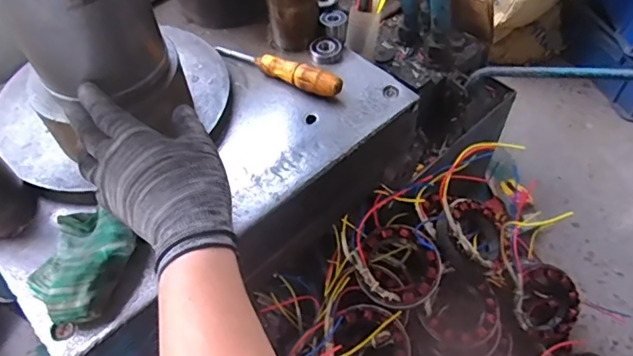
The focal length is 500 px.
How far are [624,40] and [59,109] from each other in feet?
3.65

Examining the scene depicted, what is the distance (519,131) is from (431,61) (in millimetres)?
494

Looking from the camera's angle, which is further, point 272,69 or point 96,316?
point 272,69

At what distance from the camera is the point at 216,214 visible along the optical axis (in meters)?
0.37

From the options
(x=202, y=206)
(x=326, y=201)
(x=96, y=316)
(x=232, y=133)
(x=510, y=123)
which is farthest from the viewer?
(x=510, y=123)

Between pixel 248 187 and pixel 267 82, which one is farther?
pixel 267 82

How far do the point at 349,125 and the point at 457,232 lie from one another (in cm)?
23.9

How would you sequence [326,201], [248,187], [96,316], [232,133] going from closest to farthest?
[96,316], [248,187], [232,133], [326,201]

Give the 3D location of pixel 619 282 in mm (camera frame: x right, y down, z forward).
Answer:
(563, 195, 916)

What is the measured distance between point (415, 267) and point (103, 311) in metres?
0.49

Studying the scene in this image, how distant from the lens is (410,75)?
0.74m

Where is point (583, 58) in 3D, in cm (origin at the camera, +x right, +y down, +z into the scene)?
(65.0, -29.0, 121.4)

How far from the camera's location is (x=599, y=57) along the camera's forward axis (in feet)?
3.81

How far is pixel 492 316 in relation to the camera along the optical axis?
2.271ft

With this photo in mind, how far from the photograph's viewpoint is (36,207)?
517mm

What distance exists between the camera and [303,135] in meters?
0.56

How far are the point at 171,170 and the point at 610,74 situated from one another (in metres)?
0.45

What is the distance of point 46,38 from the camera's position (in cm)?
41.0

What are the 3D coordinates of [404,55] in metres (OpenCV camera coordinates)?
(0.134, -0.186, 0.760)

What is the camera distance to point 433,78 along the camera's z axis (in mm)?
741

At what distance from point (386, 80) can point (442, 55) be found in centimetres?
17.5

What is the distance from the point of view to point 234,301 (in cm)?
34.4
